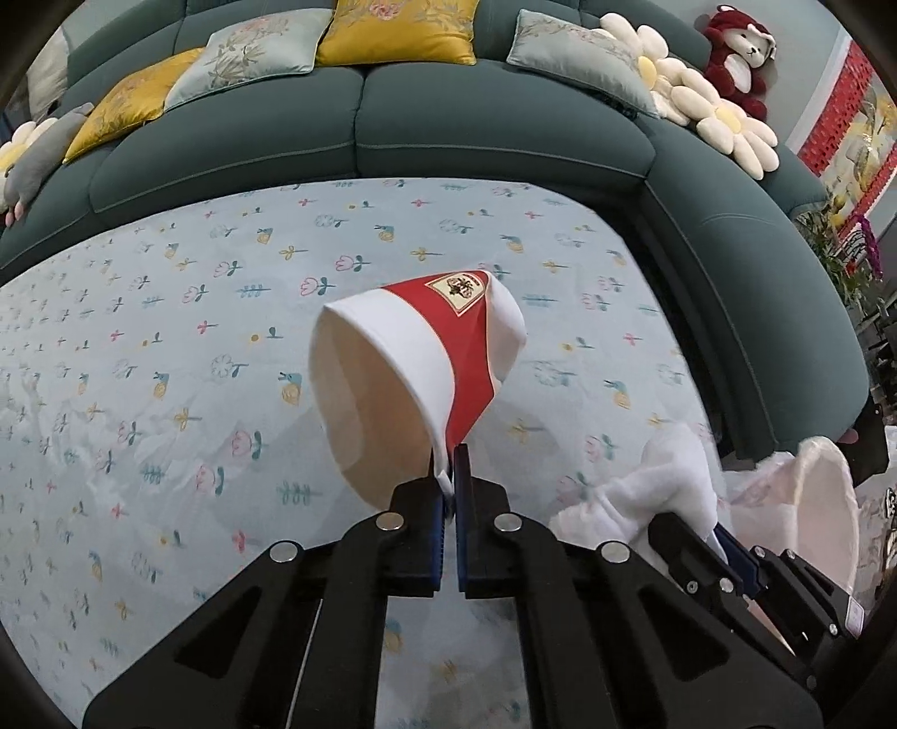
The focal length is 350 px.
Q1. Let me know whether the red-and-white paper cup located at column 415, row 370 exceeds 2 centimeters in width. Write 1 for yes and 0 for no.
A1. 1

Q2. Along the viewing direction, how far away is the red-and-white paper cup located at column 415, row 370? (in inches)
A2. Depth: 4 inches.

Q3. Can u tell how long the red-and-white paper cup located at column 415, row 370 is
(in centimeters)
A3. Around 8 centimeters long.

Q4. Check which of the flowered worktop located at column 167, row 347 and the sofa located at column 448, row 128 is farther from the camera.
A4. The sofa is farther.

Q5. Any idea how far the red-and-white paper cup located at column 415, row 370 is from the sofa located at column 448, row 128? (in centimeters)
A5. It's about 64 centimeters.

